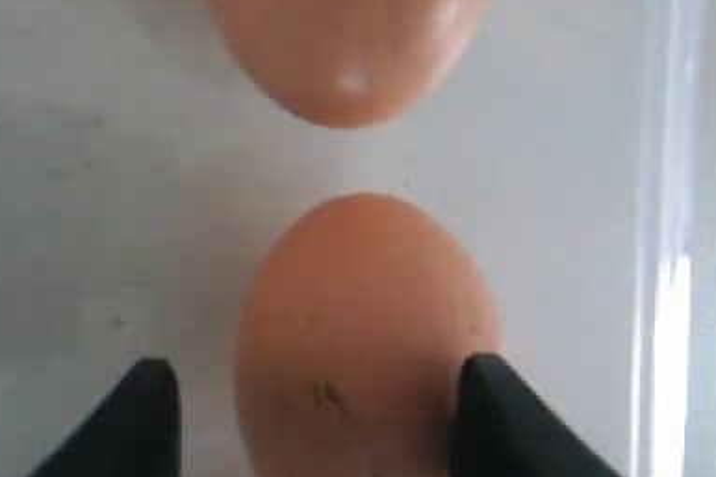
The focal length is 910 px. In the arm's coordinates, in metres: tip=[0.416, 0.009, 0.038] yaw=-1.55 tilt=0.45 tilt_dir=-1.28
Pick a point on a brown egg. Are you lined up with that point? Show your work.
Brown egg: pixel (368, 310)
Spot straight below the gripper: (321, 422)
Gap right in the image ≈ 0.005 m
Gap up in the image ≈ 0.015 m
Image right, in the arm's axes = (cos(yaw), sin(yaw)) = (cos(-1.55), sin(-1.55)) = (0.021, -1.000)
Image up, in the arm's axes = (-sin(yaw), cos(yaw)) = (1.000, 0.021)
Move = gap right × image right + gap up × image up = 0.005 × (0.021, -1.000) + 0.015 × (1.000, 0.021) = (0.015, -0.005) m
New position = tip + move = (0.416, 0.009) + (0.015, -0.005) = (0.431, 0.004) m
Length of the move = √(0.015² + (-0.005)²) = 0.016 m
Lined up (within 0.02 m)? 0.016 < 0.02, so yes
